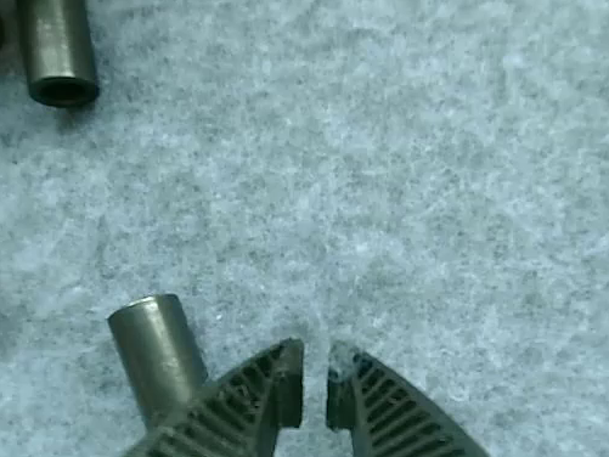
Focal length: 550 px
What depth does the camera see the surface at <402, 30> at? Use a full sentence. The distance from the camera to the surface at <402, 30> is 15.2 cm.
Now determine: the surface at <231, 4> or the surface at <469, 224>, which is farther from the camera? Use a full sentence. Of the pair the surface at <231, 4> and the surface at <469, 224>, the one farther out is the surface at <231, 4>.
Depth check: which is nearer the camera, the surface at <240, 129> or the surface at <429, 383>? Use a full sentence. Between the surface at <240, 129> and the surface at <429, 383>, the one closer to the camera is the surface at <429, 383>.
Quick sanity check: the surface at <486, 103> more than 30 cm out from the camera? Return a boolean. false
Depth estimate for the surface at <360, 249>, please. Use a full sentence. From the look of it, the surface at <360, 249> is 14.2 cm from the camera.
